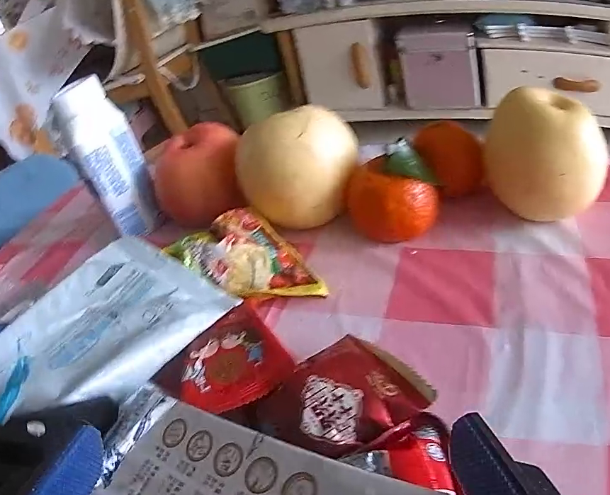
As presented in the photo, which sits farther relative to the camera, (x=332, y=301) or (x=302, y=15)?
(x=302, y=15)

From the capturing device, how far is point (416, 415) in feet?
0.483

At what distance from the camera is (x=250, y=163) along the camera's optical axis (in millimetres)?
266

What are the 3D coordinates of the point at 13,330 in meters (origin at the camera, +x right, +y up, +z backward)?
(-0.151, -0.039, -0.186)

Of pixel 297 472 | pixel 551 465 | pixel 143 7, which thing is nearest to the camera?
pixel 297 472

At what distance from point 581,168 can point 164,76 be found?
132.0cm

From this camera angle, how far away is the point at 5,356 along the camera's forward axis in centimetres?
17.3

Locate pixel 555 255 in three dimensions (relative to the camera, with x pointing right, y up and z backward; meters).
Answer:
(0.142, -0.001, -0.218)

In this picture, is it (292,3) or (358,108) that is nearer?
(292,3)

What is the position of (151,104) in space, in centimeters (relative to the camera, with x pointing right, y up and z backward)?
(-70.3, 69.1, -188.3)

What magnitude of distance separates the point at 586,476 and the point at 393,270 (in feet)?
0.490

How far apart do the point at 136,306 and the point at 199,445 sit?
0.301ft

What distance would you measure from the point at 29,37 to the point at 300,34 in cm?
85.8

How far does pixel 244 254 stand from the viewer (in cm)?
22.9

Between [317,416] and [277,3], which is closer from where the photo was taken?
[317,416]

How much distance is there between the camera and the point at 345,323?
21.8 cm

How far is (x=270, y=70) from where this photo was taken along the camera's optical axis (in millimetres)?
1406

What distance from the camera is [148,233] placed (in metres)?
0.339

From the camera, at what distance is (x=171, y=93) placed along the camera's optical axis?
1.312 meters

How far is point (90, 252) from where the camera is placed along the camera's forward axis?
345 mm

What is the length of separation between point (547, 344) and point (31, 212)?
0.774m

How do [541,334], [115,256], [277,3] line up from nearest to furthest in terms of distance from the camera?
[541,334], [115,256], [277,3]

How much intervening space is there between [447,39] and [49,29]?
119.4cm
